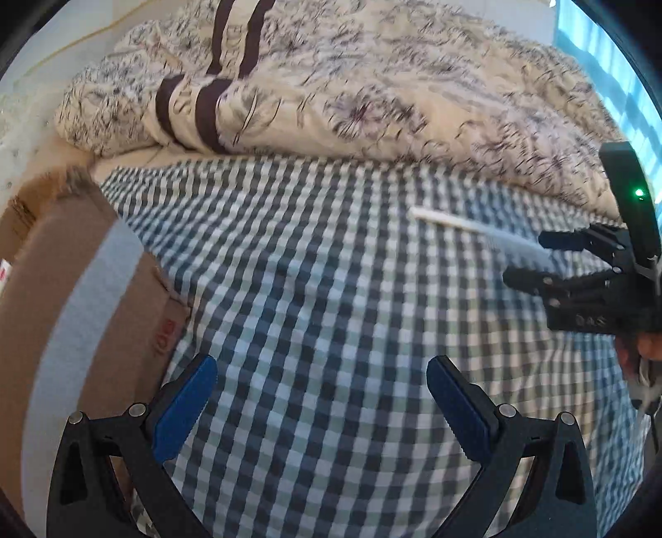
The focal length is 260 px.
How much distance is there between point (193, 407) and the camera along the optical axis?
7.9 cm

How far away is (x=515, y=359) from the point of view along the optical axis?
150 mm

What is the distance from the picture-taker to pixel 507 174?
0.235 m

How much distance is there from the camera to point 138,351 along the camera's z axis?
0.126 meters

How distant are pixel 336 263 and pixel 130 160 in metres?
0.516

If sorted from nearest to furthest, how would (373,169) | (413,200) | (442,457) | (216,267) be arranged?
(442,457)
(216,267)
(413,200)
(373,169)

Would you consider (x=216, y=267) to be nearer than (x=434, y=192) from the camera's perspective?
Yes

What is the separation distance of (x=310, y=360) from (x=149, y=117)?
1.377ft

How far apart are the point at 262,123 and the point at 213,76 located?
0.169m

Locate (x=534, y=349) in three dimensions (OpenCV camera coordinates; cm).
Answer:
(17.6, 5.5, 15.0)

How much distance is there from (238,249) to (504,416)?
0.228 metres

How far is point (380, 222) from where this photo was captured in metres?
0.229

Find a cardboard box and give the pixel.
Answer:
[79,298]

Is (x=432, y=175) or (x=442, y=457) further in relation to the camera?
(x=432, y=175)

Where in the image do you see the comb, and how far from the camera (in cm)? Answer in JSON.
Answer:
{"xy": [468, 228], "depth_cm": 21.9}

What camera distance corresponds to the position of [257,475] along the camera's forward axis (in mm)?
124

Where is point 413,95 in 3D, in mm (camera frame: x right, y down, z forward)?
(109, -223, 229)

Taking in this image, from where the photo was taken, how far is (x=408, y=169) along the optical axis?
257 millimetres

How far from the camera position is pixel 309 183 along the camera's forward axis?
266mm
